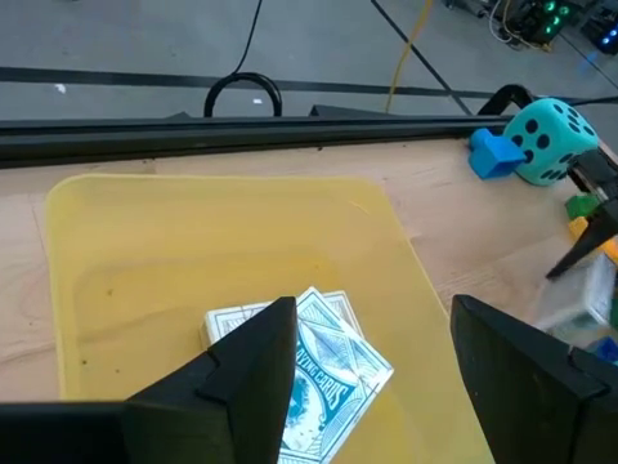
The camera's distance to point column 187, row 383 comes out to 0.06 m.
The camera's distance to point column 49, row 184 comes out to 0.26 m.
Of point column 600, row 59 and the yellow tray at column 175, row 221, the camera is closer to the yellow tray at column 175, row 221.
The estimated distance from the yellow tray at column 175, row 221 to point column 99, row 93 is 1.51 m.
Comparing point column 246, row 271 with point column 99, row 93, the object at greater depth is point column 99, row 93.
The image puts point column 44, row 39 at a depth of 1.56 m.
